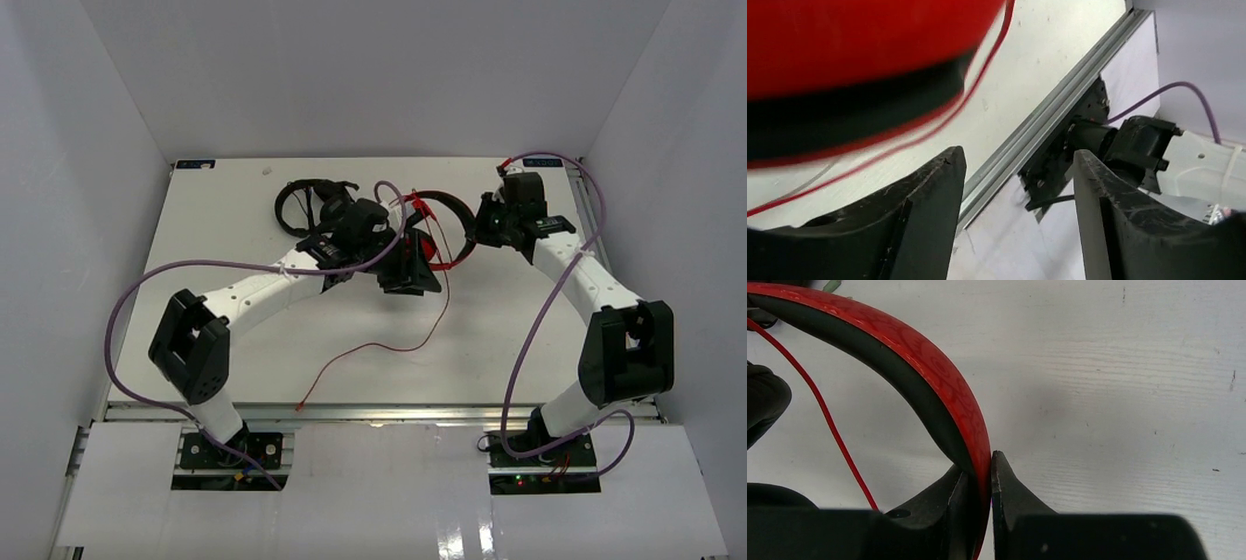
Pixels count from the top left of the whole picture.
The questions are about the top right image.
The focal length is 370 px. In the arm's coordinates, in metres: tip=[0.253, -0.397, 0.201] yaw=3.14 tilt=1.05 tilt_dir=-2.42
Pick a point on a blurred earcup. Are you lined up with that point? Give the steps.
Blurred earcup: pixel (863, 11)
Spot straight below the gripper: (824, 98)
Gap right in the picture ≈ -0.084 m, ignoring height (the point only appears right of the landing spot because of the viewpoint)
Gap up in the picture ≈ 0.056 m
Picture right, in the arm's axes = (cos(yaw), sin(yaw)) = (cos(3.14), sin(3.14)) = (-1.000, 0.002)
Picture up, in the arm's axes = (-sin(yaw), cos(yaw)) = (-0.002, -1.000)
Move = gap right · picture right + gap up · picture up = -0.084 · (-1.000, 0.002) + 0.056 · (-0.002, -1.000) = (0.084, -0.056) m
Target = tip + move = (0.253, -0.397) + (0.084, -0.056) = (0.337, -0.453) m
Length of the move = √(0.084² + (-0.056)²) = 0.101 m
Lined up (within 0.02 m)? 0.101 ≥ 0.02, so no
